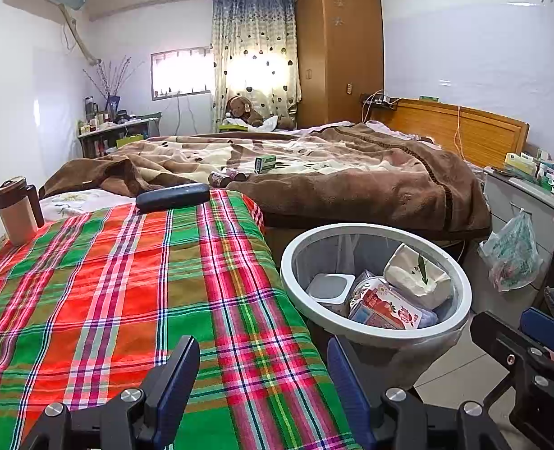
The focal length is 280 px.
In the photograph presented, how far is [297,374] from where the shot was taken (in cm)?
18.1

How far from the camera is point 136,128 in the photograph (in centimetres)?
218.5

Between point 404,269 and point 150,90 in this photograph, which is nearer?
point 404,269

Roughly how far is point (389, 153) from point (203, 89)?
2107 millimetres

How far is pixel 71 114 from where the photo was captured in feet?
5.884

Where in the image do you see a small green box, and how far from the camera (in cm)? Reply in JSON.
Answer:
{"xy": [266, 163], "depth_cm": 98.2}

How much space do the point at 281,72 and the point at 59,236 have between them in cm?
268.1

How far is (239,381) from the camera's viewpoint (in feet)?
0.571

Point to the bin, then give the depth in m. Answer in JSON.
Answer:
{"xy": [381, 334], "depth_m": 0.210}

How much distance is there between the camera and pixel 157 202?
48.4 centimetres

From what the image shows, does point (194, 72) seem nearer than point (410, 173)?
No

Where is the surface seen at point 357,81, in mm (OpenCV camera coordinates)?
(664, -1207, 2016)

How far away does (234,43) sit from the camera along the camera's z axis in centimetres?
231.9

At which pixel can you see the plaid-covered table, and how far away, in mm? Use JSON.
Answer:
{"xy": [89, 290], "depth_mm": 267}

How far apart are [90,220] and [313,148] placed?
1.250 m

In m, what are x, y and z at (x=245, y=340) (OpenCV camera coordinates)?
(-0.026, 0.093, 0.210)

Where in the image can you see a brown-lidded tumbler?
[14, 211]

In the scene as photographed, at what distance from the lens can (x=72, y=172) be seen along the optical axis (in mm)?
853

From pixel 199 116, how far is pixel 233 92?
41.8 cm

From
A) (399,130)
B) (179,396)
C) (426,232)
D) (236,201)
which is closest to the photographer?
(179,396)

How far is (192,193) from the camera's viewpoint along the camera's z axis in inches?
19.96

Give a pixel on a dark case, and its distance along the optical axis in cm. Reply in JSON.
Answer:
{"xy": [172, 197], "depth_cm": 49.4}
